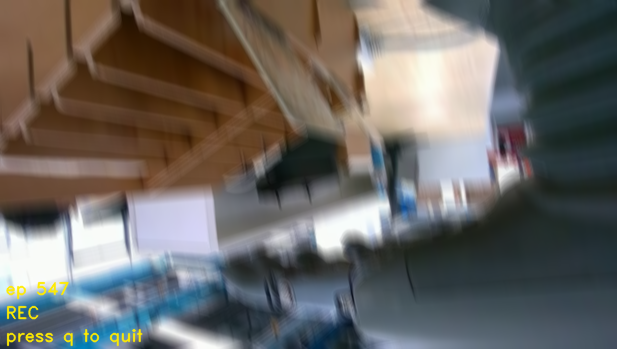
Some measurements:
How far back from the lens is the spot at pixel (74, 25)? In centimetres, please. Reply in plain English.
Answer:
Close to 10.4 cm.
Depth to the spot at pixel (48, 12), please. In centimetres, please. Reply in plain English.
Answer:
Estimated at 11.0 cm.
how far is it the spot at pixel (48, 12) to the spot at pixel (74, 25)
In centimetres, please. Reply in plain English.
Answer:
roughly 1.7 cm
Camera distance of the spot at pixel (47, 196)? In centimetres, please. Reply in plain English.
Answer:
Approximately 17.7 cm.
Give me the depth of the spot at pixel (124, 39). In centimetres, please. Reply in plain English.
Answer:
Somewhere near 12.4 cm.
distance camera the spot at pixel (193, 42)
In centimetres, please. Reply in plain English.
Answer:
The depth is 12.3 cm.
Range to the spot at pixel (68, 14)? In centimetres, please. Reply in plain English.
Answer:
Around 10.5 cm.
